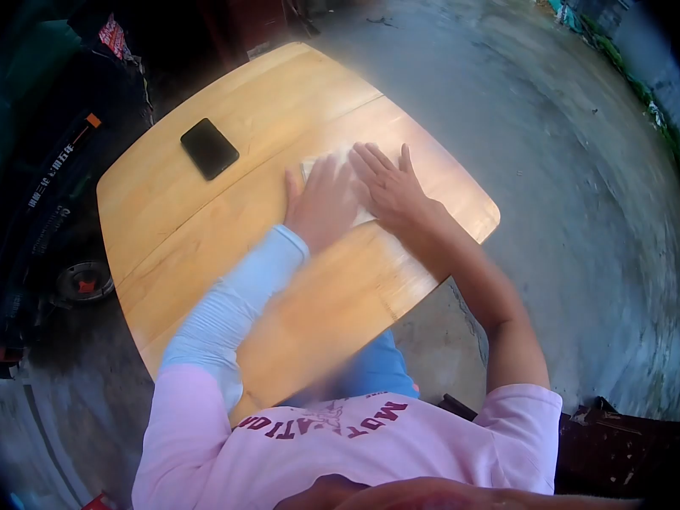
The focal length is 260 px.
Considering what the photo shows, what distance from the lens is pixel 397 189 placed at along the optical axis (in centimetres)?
37.0

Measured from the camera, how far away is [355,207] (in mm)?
381

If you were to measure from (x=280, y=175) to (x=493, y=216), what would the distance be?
14.79 inches

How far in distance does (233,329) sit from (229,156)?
0.313 m

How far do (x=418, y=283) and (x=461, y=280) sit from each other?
65mm

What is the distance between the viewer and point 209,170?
1.384ft

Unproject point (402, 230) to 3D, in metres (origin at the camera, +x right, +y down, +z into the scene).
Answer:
(0.089, -0.034, 0.362)

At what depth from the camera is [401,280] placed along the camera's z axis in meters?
0.371

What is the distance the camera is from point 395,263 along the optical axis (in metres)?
0.372

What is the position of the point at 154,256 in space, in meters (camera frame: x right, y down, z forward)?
(-0.339, 0.003, 0.388)

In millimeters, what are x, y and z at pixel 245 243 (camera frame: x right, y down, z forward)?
(-149, -18, 392)

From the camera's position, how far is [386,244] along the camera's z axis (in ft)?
1.230

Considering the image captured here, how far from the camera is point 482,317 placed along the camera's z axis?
0.325 meters

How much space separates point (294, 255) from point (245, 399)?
9.23 inches

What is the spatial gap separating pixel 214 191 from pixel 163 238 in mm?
132

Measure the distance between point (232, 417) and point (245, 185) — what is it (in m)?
0.381

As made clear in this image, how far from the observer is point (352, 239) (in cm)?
37.7

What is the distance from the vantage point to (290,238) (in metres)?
0.335
